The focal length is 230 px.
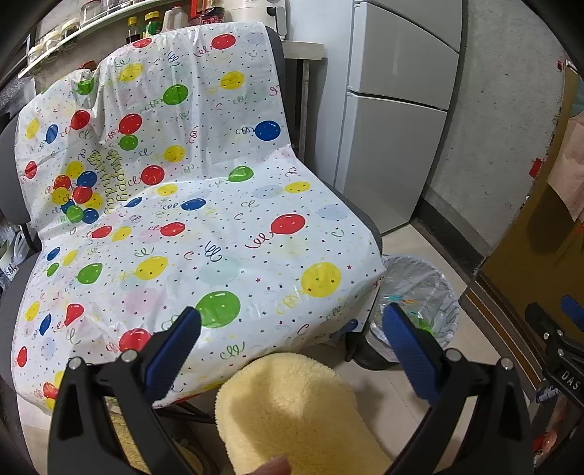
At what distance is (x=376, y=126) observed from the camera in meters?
0.529

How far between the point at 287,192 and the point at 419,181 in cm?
73.7

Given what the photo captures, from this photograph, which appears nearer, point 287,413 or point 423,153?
point 287,413

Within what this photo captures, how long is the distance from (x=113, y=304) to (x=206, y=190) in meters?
0.275

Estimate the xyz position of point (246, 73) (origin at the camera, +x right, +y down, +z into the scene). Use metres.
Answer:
(-0.093, -0.354, 0.352)

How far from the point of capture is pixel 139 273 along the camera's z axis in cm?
24.8

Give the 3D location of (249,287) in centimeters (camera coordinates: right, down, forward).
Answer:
(-4.8, 4.6, 24.8)

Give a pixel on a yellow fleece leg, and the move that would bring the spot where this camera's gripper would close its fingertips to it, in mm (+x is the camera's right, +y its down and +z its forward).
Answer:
(292, 413), offset (1, 120, 37)

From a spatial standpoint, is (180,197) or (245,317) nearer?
(245,317)

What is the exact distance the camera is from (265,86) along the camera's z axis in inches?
14.93

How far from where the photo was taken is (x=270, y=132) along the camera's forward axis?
0.437 meters

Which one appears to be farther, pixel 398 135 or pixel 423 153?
pixel 423 153

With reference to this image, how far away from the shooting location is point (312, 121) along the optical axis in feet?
2.154

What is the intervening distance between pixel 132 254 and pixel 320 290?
270 millimetres

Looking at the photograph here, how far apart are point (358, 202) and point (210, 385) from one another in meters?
0.680

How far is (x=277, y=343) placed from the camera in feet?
0.749

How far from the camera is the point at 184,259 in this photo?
27.2 cm

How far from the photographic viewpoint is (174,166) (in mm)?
400
